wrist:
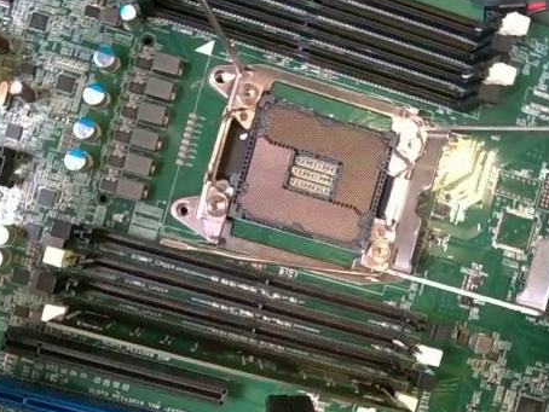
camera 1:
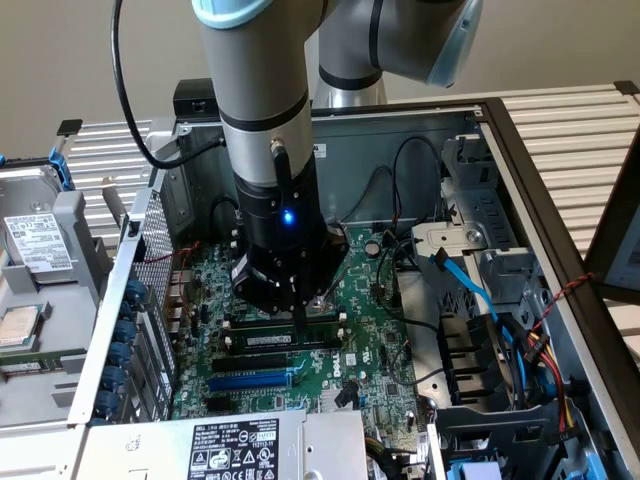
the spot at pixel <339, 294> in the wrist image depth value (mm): 197
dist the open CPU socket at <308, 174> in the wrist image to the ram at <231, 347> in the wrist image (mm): 77
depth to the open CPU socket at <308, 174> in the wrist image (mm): 199
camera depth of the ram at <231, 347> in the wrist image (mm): 187
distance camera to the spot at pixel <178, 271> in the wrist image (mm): 191
